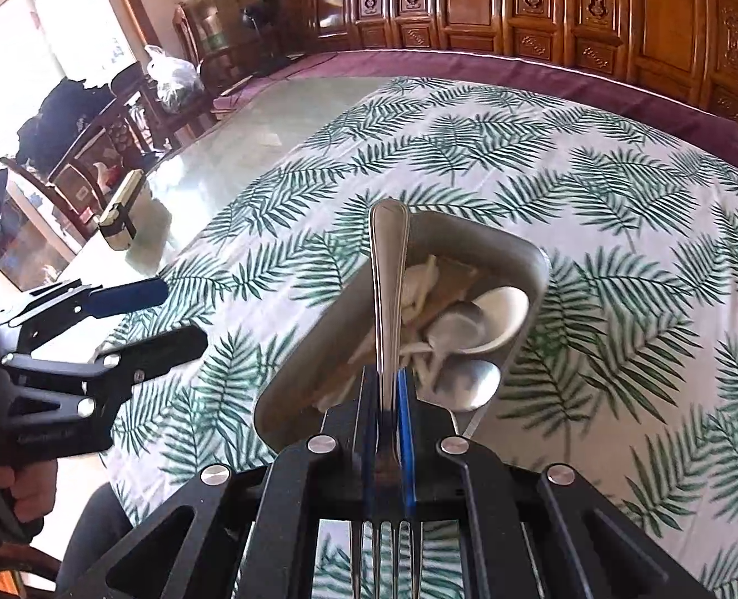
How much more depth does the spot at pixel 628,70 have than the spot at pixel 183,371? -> 345 mm
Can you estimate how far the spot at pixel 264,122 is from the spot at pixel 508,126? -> 480 mm
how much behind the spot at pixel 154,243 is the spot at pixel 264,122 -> 160 mm
